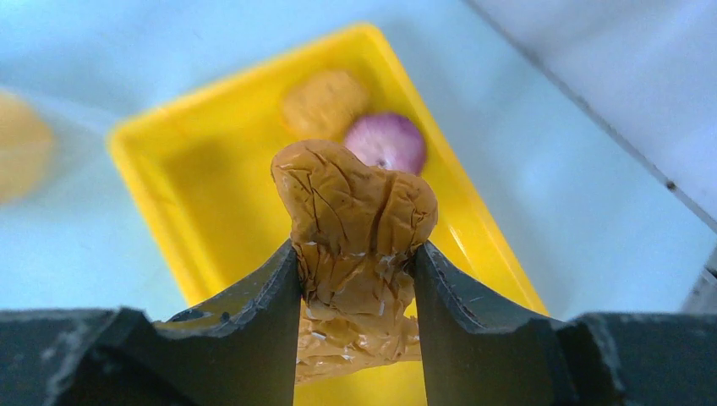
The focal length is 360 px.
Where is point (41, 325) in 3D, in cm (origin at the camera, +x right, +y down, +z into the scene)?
(-3.0, 1.1, 3.4)

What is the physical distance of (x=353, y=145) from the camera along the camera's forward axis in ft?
1.03

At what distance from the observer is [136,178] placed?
28.1 cm

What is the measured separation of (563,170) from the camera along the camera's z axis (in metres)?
0.41

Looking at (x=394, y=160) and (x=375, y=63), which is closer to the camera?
(x=394, y=160)

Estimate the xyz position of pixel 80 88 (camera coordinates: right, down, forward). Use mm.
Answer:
(-263, -109, 337)

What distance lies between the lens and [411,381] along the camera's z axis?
0.34 meters

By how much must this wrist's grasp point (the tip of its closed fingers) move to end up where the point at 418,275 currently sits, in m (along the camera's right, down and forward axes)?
(0.021, 0.008, -0.023)

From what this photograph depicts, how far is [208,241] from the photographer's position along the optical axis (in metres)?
0.33

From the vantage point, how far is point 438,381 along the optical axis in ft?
0.33

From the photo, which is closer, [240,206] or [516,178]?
[240,206]

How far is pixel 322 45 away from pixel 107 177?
0.751ft

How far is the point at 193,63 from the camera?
0.36 meters

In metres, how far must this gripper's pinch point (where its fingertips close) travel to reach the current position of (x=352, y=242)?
0.03

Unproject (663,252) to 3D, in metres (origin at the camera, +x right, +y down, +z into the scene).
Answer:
(0.349, 0.055, 0.416)

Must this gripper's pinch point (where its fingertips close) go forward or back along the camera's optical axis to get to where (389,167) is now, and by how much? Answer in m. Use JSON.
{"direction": "forward", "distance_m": 0.165}

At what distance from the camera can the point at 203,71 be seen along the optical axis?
1.178 ft

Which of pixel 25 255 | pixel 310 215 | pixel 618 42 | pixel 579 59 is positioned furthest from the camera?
pixel 579 59

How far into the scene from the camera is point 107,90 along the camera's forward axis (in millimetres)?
341

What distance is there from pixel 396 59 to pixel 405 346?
26.5 centimetres

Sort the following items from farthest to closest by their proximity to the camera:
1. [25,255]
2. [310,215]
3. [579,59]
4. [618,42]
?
[579,59]
[618,42]
[25,255]
[310,215]

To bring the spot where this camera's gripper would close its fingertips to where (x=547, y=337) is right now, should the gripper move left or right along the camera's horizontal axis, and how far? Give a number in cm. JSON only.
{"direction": "right", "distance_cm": 2.3}

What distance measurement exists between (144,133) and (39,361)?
1.009 ft

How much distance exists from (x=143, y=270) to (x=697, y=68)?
0.54 meters

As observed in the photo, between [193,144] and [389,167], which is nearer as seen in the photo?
[389,167]

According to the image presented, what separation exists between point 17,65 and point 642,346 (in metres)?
0.47

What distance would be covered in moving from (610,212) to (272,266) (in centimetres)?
43.6
